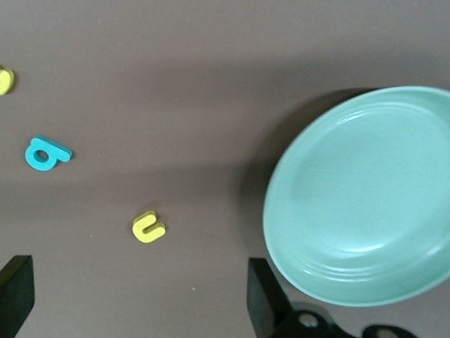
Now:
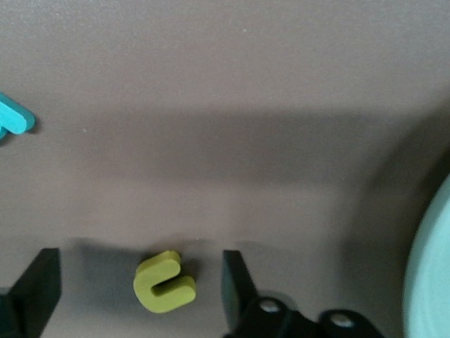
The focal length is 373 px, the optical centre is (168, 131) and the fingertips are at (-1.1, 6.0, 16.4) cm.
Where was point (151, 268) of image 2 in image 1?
[141, 220]
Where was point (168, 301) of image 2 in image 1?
[151, 236]
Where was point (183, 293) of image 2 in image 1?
[159, 231]
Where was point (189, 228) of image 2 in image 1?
[160, 198]
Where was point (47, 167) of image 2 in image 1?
[81, 176]
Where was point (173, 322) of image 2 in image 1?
[155, 247]
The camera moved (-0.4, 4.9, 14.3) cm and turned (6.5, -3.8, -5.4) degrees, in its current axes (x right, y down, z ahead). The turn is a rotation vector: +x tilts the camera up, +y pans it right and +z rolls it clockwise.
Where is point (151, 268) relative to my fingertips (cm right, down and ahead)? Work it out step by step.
In image 1: (141, 220)
Lens distortion: small
Corrected for the turn = (141, 220) rotated by (-6.5, 3.8, 5.4) degrees = (155, 264)
Shift in x = 155 - 151 = 4 px, too small to triangulate
Depth ≈ 15.8 cm
Right of the camera = (x - centre x) × depth / focal length = (151 - 168) × 15.8 / 373 = -0.7 cm
Down from the camera = (y - centre y) × depth / focal length = (268 - 131) × 15.8 / 373 = 5.8 cm
Offset = (right, down, depth) - fingertips = (-0.7, 5.8, 15.8) - (-1.1, 6.0, 16.4) = (0.4, -0.2, -0.6) cm
Between the fingers? yes
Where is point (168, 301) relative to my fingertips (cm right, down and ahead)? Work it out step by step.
In image 1: (151, 236)
Lens distortion: small, but the point shifts too little to triangulate reliably
Depth ≈ 16.0 cm
Right of the camera = (x - centre x) × depth / focal length = (168 - 168) × 16.0 / 373 = 0.0 cm
Down from the camera = (y - centre y) × depth / focal length = (301 - 131) × 16.0 / 373 = 7.3 cm
Offset = (right, down, depth) - fingertips = (0.0, 7.3, 16.0) - (-1.1, 6.0, 16.4) = (1.1, 1.3, -0.4) cm
Between the fingers? maybe
